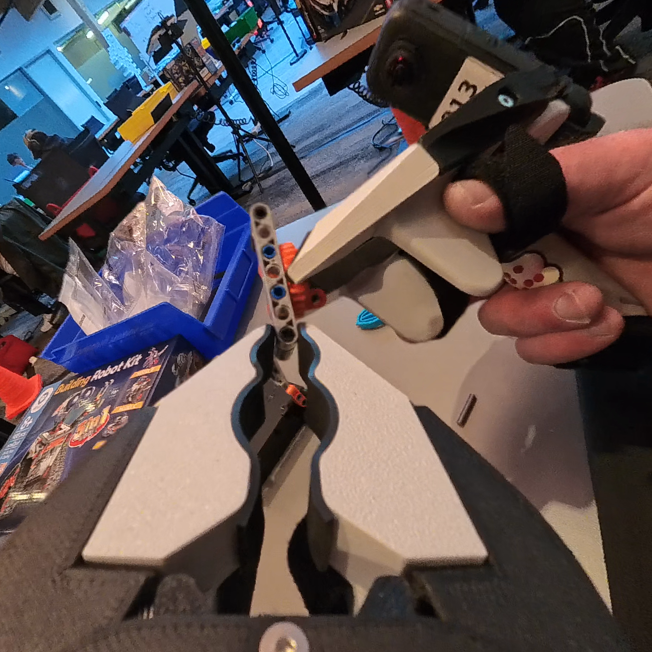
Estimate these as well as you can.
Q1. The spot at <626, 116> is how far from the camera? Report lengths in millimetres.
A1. 401 mm.

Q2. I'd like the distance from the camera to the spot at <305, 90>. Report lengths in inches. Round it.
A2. 162 in.

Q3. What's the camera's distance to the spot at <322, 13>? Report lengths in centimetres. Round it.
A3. 157 cm.

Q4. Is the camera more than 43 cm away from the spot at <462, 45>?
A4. No.

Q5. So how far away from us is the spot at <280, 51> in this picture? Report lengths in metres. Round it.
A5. 5.14 m.

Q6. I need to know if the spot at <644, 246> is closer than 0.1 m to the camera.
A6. No.

